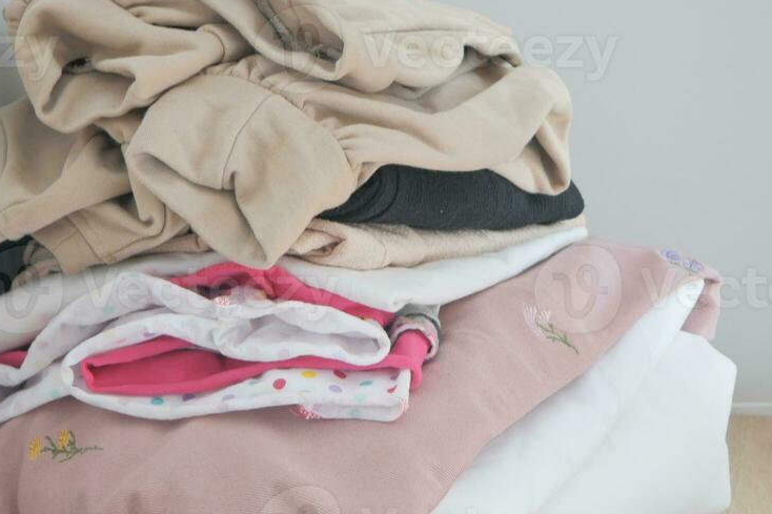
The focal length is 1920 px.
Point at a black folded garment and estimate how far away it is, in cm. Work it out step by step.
Position in the image: (452, 200)
Opposite edges: (322, 212), (585, 203)
Size in the image = √((585 - 322)² + (212 - 203)²) = 263 px
Actual size ≈ 12.7 cm
Distance from the camera = focal length · actual size / size in the image = 1920 · 12.7 / 263 = 92.7 cm
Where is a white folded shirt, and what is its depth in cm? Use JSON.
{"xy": [489, 512], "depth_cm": 88.4}
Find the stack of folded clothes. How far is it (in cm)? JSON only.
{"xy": [306, 305], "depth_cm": 87.8}
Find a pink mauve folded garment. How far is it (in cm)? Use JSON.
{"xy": [288, 465], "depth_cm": 85.9}
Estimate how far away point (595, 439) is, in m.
0.94
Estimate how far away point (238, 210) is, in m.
0.88
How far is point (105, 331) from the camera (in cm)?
90.1
